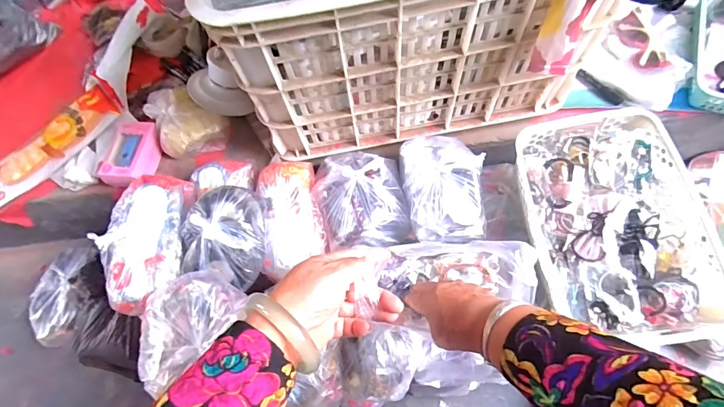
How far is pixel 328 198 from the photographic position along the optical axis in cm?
59.3

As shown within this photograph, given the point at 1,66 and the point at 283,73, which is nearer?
the point at 283,73

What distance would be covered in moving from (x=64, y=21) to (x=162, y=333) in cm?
77.2

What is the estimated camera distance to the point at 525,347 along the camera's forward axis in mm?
308

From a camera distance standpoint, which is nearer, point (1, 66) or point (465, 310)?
point (465, 310)

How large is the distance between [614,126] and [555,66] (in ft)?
0.474

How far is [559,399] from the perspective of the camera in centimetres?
28.0

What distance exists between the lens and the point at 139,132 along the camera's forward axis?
67.0 cm

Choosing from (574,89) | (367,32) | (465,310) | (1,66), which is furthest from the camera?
(1,66)

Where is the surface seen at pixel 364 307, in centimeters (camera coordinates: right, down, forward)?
(0.3, 9.5, 36.4)

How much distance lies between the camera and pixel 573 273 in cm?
51.4

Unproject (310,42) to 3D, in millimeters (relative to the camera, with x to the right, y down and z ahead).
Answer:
(-57, -180, 443)

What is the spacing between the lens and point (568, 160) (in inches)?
21.29

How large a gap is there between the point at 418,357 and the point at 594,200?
1.041 feet

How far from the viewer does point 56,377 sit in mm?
712

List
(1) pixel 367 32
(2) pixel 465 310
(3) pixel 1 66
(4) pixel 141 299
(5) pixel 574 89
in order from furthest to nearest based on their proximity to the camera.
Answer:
(3) pixel 1 66 → (5) pixel 574 89 → (4) pixel 141 299 → (1) pixel 367 32 → (2) pixel 465 310

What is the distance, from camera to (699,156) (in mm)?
782

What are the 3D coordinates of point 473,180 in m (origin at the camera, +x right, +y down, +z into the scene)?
(0.161, -0.033, 0.573)

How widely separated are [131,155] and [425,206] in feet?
1.608

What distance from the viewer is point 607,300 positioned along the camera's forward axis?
0.493m

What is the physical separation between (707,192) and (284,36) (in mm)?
791

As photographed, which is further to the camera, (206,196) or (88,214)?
(88,214)

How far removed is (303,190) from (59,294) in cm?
49.7
